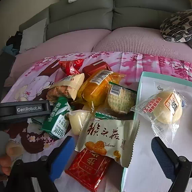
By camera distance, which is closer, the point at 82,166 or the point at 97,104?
the point at 82,166

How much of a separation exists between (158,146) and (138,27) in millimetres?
860

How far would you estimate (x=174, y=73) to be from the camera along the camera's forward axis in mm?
226

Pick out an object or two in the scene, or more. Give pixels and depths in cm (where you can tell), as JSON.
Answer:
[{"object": "white mushroom-biscuit packet", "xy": [108, 138], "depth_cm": 12.2}, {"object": "clear-wrapped bun", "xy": [168, 107]}]

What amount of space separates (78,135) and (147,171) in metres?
0.128

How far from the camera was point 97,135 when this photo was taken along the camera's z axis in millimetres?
130

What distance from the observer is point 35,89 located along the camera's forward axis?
278mm

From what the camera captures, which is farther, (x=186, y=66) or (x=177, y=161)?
(x=186, y=66)

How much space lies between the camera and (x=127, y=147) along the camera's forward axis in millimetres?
106

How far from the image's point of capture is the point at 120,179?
10.7cm

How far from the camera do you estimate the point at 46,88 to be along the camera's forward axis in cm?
27.4

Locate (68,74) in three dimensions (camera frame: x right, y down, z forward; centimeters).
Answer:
(-6.8, -5.4, 24.4)

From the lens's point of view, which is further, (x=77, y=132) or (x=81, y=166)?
(x=77, y=132)

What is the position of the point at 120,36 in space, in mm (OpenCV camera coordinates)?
(114, -322, 476)

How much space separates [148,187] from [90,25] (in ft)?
3.485

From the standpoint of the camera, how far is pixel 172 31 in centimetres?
33.7

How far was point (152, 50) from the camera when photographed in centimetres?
33.6

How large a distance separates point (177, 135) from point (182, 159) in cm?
10.2
